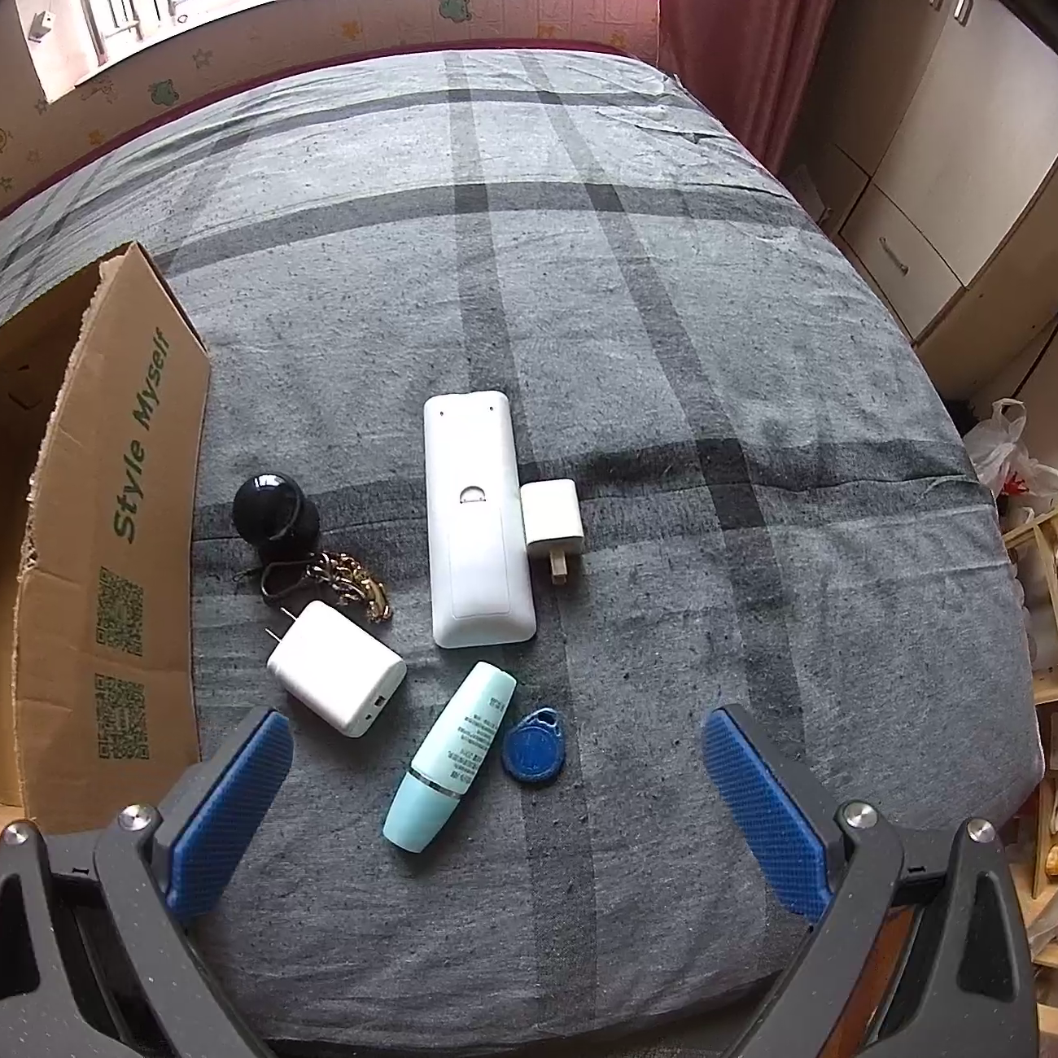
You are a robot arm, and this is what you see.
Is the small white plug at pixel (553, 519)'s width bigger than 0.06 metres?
nope
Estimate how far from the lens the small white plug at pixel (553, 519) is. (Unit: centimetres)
about 22.7 centimetres
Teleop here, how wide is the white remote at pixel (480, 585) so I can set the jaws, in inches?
about 1.7 inches
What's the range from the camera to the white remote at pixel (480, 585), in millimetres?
about 221 millimetres
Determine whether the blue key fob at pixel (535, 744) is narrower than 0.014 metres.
nope
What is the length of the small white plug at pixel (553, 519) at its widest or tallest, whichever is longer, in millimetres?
about 48 millimetres
